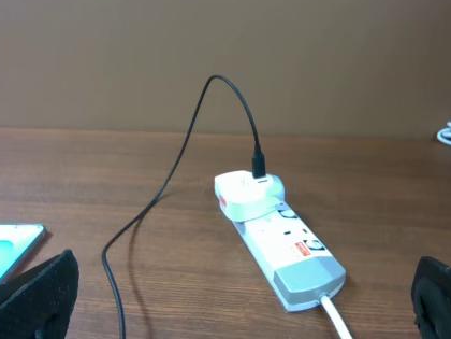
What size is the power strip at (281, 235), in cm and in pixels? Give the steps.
Physical span ≈ 16.1 cm
Opposite edges: (240, 171), (324, 303)
Apparent span = √((324 − 240)² + (303 − 171)²) = 156 px
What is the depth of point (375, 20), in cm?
54.9
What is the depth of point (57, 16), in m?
0.58
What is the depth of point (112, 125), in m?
0.66
